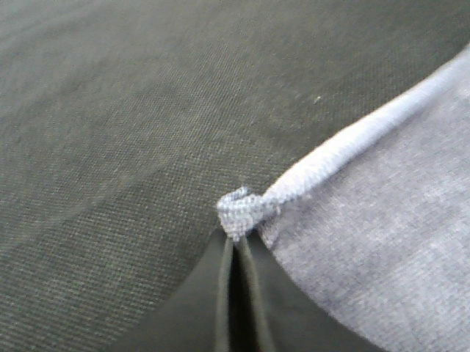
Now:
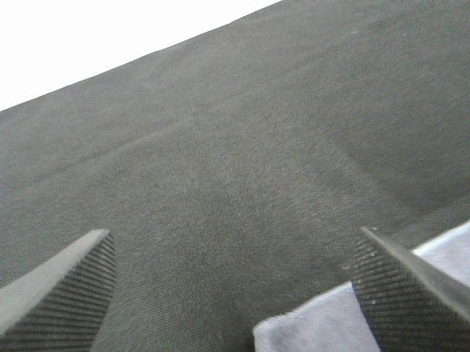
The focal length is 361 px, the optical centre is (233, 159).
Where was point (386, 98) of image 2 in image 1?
out of view
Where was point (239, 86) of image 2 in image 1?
out of view
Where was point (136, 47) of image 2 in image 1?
out of view
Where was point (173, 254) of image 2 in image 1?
[76, 122]
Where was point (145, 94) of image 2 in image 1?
out of view
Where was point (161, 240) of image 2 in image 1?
[61, 110]
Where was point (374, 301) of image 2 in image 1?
on the gripper
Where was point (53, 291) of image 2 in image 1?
on the gripper
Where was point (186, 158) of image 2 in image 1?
[107, 27]
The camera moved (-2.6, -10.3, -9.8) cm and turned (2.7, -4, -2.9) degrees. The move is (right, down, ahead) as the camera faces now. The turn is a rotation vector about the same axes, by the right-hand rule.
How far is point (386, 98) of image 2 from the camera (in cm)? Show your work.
Same point in image 1: out of view, so can't triangulate
Depth ≈ 42.4 cm
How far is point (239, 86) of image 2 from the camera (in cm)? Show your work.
Same point in image 1: out of view, so can't triangulate
Depth ≈ 52.0 cm
